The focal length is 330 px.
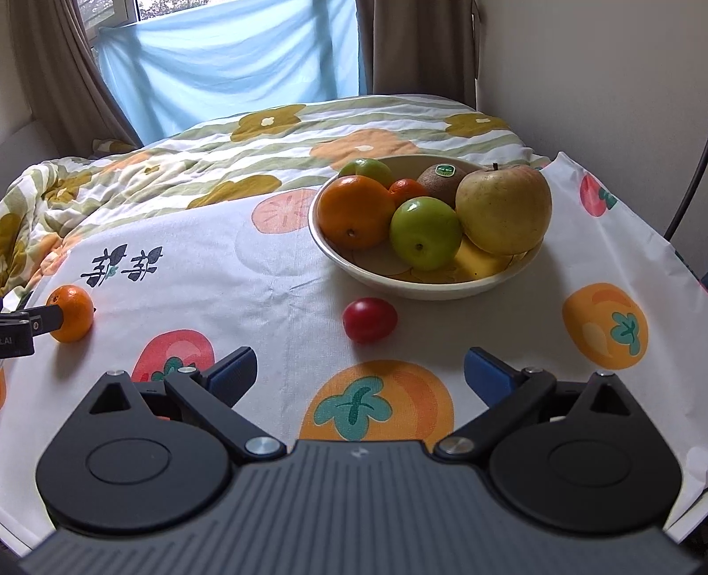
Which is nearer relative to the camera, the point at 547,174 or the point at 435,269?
the point at 435,269

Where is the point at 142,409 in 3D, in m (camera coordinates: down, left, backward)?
(0.032, 0.051, -0.061)

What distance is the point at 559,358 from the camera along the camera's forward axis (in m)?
0.192

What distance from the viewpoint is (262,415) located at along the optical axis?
18.3 cm

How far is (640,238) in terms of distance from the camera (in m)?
0.215

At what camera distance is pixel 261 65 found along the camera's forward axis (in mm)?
1272

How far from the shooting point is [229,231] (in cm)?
32.4

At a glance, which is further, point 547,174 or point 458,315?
point 547,174

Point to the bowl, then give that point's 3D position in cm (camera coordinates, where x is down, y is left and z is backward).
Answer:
[423, 287], at (0.8, -4.0, -20.1)

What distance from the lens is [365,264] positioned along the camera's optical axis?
0.257 meters

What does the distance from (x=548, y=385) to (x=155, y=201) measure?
981 millimetres

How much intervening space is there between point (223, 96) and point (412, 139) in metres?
1.033

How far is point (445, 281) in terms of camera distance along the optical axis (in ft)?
0.795

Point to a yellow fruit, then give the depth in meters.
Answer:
[505,210], 0.197 meters

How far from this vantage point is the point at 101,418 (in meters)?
0.053

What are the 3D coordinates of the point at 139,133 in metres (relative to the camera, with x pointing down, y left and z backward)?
(-0.739, 1.149, -1.338)

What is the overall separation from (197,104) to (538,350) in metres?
1.697

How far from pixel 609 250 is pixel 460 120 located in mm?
865

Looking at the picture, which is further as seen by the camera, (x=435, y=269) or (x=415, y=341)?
(x=435, y=269)

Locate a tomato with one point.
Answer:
[370, 320]
